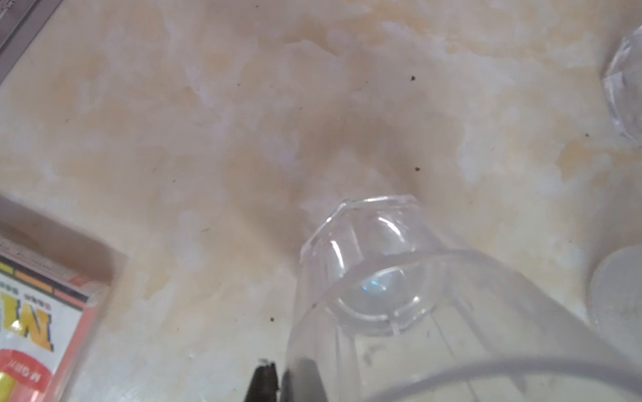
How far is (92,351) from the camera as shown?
0.150 m

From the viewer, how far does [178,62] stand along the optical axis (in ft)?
0.528

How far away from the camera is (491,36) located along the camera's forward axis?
0.186 metres

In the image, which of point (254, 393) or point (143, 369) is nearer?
point (254, 393)

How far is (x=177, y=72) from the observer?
0.161 metres

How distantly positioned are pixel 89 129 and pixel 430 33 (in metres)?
0.172

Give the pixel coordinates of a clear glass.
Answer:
(373, 289)

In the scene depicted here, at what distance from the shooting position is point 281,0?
6.69 inches

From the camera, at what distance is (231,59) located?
16.5cm

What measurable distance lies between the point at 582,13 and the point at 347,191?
0.150 meters

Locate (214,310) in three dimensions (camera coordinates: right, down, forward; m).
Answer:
(-0.049, 0.047, 0.159)

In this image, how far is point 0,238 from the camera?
135 mm

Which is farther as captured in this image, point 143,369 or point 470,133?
point 470,133

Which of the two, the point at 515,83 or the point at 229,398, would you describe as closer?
the point at 229,398

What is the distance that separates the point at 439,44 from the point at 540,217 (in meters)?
0.093

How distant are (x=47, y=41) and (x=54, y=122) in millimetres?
37

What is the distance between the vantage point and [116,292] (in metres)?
0.152

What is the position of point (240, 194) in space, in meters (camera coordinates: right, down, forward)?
(-0.038, -0.003, 0.163)
